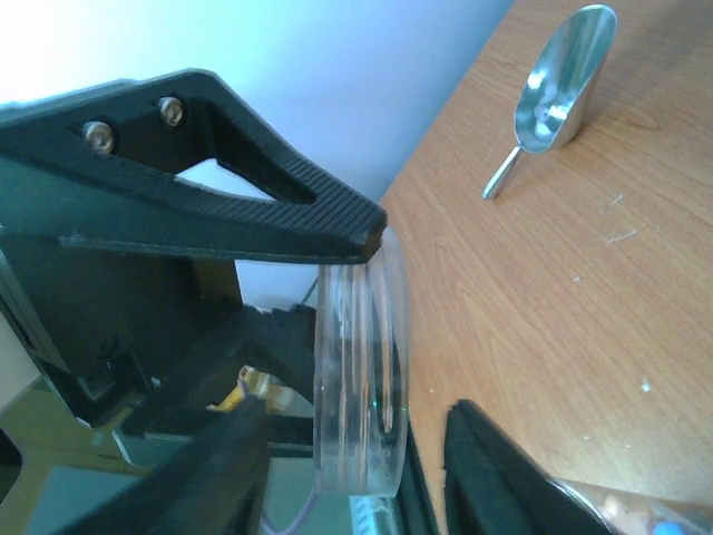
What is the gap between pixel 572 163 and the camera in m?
0.36

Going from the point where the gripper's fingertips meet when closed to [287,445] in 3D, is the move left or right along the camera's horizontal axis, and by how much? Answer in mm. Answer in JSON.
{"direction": "left", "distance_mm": 21}

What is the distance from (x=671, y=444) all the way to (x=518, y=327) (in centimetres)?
13.6

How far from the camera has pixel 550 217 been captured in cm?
36.6

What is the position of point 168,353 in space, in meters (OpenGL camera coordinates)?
(-0.068, -0.031, -0.157)

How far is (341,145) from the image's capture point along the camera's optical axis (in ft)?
2.21

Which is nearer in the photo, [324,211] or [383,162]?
[324,211]

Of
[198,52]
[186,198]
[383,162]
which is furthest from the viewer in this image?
[383,162]

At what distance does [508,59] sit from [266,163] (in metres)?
0.49

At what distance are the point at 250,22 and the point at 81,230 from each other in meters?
0.57

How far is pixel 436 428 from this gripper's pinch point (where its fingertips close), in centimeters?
33.4

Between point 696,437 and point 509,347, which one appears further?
point 509,347

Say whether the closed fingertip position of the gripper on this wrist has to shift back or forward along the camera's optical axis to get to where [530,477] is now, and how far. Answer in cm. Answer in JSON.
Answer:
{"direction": "back", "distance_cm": 3.4}

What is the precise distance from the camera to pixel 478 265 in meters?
0.43

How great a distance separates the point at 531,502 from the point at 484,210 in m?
0.42

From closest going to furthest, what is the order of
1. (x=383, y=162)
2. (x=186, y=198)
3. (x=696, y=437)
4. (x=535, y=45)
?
(x=186, y=198) < (x=696, y=437) < (x=535, y=45) < (x=383, y=162)

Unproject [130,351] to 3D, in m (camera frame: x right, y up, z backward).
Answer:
(-0.076, -0.028, -0.145)

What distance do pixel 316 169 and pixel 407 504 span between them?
0.39 metres

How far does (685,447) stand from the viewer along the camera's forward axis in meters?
0.23

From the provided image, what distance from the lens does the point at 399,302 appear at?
0.08 m

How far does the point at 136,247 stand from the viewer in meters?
0.09

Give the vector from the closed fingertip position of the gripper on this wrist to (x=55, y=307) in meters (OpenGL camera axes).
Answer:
(-0.079, 0.023, -0.016)

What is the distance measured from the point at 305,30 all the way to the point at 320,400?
0.60 metres

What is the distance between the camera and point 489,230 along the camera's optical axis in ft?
1.41

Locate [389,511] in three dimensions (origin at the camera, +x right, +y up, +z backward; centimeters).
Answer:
(3.1, -23.6, -41.9)

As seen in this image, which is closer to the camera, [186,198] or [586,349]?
[186,198]

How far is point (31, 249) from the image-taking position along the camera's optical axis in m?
0.10
